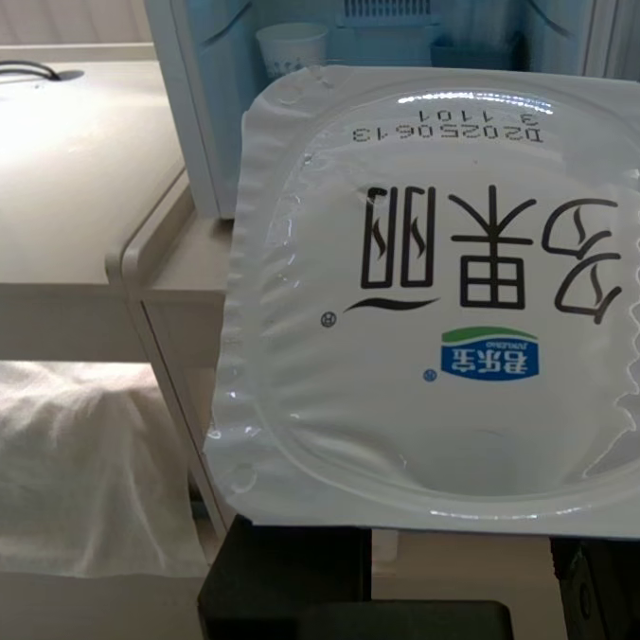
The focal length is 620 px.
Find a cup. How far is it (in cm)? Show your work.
Pixel: (293, 41)
Edges: (262, 54), (325, 37)
Apparent size = √((325 - 262)² + (54 - 37)²) = 65 px
Real size ≈ 6.6 cm
Distance from the camera = focal length × real size / apparent size = 620 × 6.6 / 65 = 63.0 cm
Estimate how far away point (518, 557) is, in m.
0.834
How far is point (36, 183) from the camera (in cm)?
71.2
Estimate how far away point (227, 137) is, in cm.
57.7
